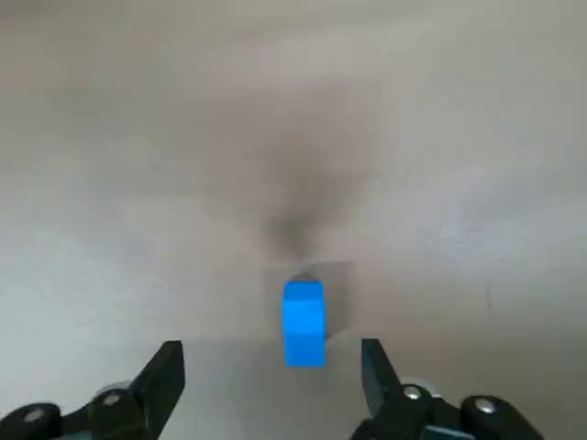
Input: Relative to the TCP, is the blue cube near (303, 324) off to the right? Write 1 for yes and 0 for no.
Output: 1
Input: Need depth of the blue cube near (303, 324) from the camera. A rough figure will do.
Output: approximately 16cm
